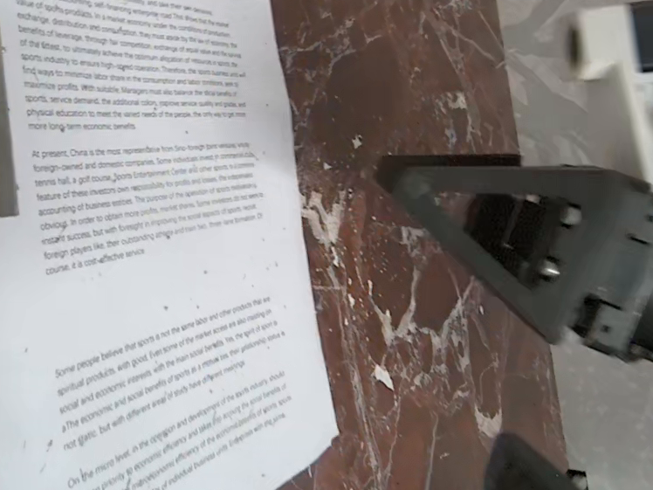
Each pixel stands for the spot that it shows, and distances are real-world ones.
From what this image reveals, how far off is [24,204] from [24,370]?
0.059 m

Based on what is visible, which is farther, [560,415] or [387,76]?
[560,415]

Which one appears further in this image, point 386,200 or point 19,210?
point 386,200

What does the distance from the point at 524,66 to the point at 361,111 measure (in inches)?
18.09

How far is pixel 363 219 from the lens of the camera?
1.489 feet

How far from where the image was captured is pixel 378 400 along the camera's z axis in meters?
0.448

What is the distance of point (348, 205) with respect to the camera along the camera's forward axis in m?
0.440

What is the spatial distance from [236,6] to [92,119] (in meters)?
0.131

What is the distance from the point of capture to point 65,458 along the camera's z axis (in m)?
0.230

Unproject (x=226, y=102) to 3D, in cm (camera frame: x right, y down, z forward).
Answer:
(-5.7, -7.5, 32.2)

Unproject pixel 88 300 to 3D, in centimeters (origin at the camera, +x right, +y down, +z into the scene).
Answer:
(-10.1, 2.2, 24.1)

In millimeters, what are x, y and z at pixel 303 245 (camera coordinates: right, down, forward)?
(-17, -2, 370)

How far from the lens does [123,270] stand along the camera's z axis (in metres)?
0.258

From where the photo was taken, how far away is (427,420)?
0.509 m

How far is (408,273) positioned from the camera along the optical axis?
0.506 meters

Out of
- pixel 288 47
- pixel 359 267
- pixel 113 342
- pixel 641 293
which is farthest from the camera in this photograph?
pixel 359 267

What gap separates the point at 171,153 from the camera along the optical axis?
0.287m

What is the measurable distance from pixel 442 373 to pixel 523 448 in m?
0.446

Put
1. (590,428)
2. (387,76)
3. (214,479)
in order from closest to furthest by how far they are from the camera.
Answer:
(214,479) → (387,76) → (590,428)

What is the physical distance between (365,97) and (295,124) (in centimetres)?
10.5

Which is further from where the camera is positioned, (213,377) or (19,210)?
(213,377)

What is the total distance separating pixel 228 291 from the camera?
0.315 m

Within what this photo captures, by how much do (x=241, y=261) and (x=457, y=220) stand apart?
0.113 m
